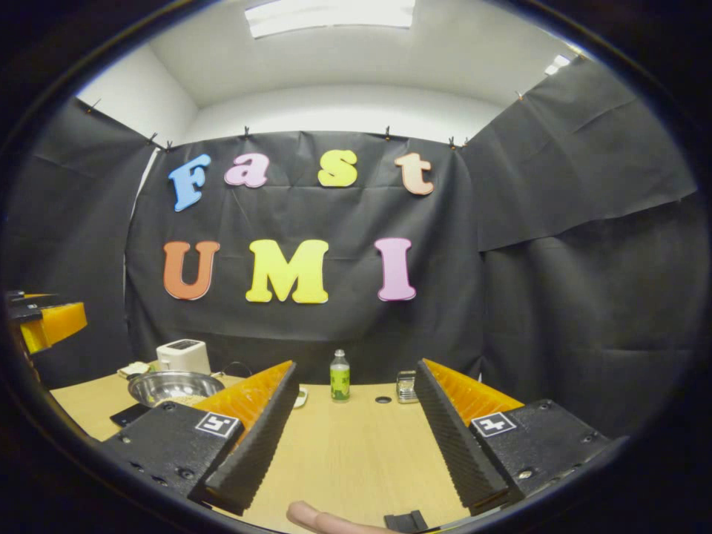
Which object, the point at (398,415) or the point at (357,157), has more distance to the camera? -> the point at (357,157)
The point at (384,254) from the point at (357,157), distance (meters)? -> 0.609m
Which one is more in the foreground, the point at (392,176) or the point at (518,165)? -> the point at (518,165)
